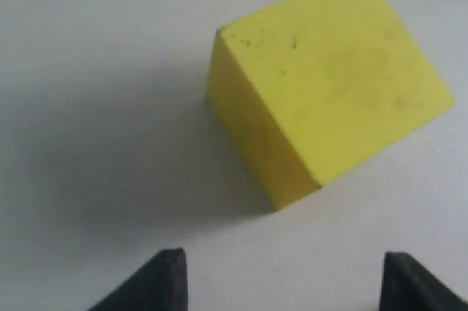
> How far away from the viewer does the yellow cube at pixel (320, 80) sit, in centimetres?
14.8 centimetres
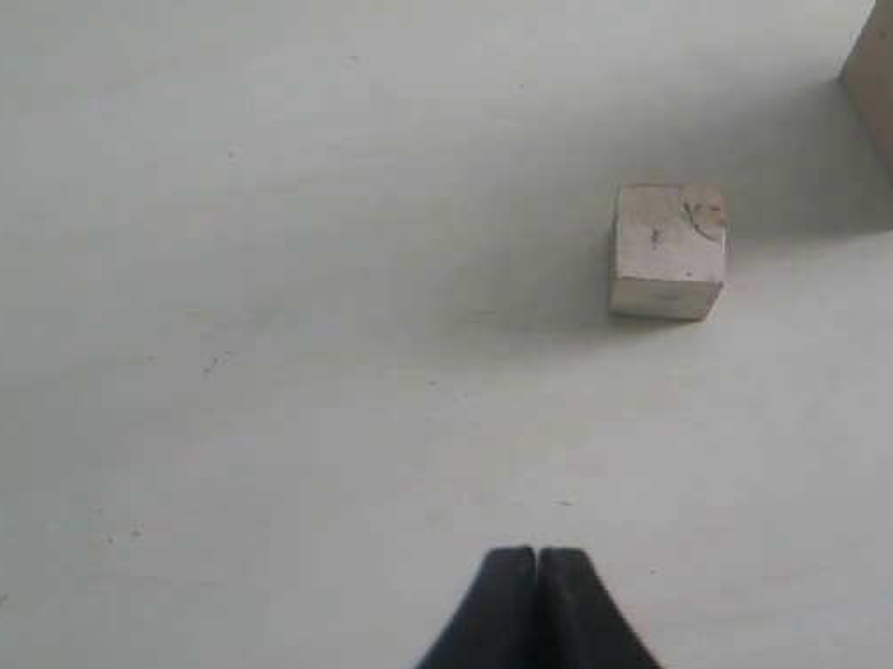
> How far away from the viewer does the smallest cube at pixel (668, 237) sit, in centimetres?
31.8 centimetres
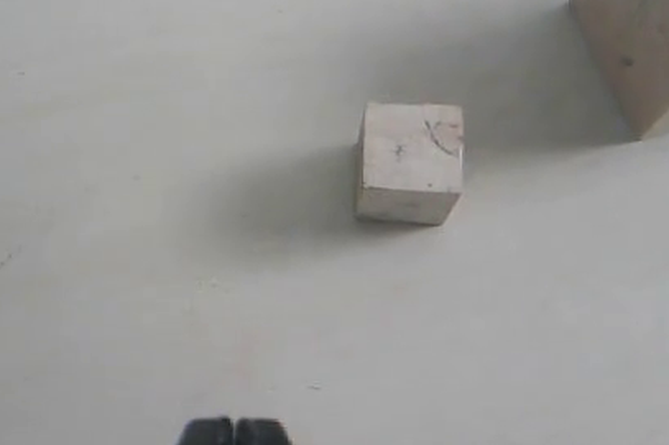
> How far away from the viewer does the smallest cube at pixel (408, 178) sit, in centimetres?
32.9 centimetres
